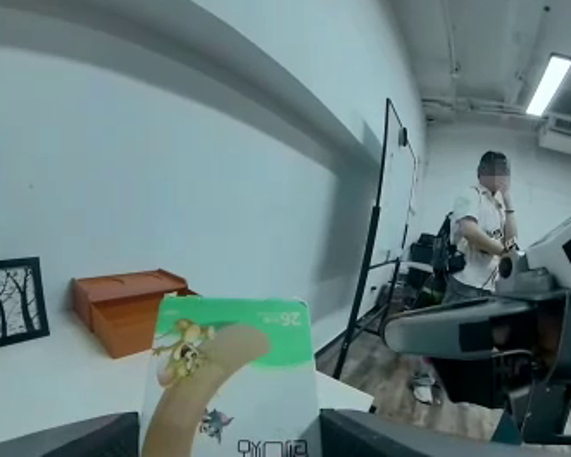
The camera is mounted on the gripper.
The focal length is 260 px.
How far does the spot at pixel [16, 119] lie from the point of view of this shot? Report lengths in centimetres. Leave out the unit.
37.3
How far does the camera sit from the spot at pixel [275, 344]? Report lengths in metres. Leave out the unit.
0.097
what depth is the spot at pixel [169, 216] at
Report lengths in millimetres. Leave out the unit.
746
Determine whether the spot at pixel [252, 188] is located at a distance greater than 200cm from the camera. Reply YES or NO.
NO
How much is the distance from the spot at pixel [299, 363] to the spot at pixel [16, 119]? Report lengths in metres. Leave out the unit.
0.688
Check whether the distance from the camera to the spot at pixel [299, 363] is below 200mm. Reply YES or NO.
YES
